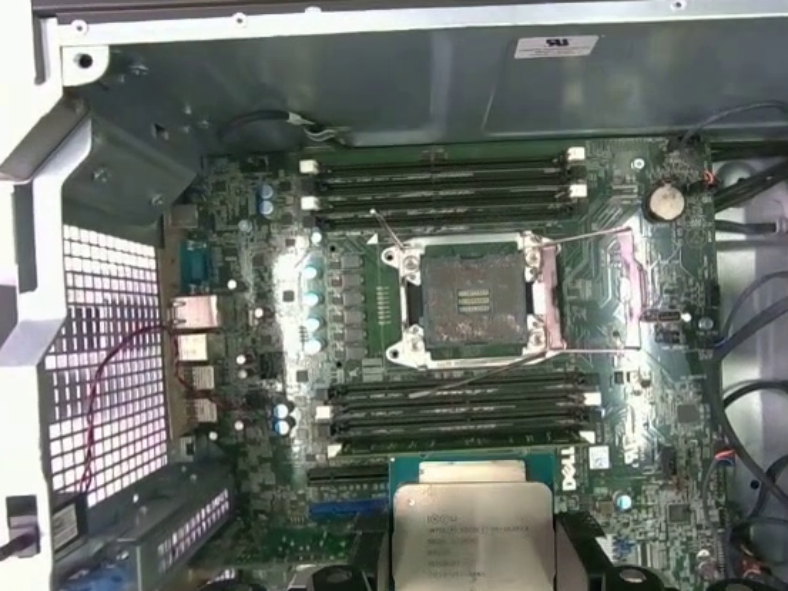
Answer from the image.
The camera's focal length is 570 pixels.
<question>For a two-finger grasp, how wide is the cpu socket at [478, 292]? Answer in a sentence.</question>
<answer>Measured across, the cpu socket at [478, 292] comes to 3.4 inches.</answer>
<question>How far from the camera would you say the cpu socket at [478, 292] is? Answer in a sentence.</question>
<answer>From the lens, the cpu socket at [478, 292] is about 12.8 inches away.</answer>
